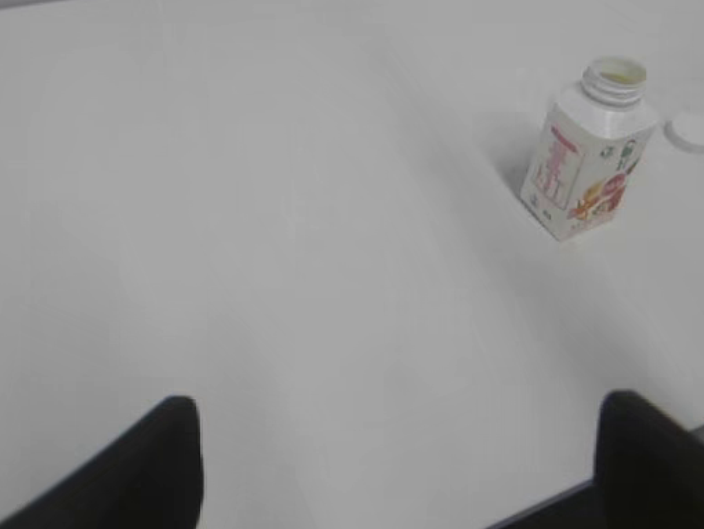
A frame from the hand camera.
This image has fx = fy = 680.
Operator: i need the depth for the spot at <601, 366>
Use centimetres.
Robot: Roughly 41.9 centimetres
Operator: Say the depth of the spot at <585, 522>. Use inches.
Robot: Roughly 14.2 inches
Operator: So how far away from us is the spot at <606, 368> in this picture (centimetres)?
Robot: Roughly 41.9 centimetres
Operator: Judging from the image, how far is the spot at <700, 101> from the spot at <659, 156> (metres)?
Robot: Roughly 0.100 metres
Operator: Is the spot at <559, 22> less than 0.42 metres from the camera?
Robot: No
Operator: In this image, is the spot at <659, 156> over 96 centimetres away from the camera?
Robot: No
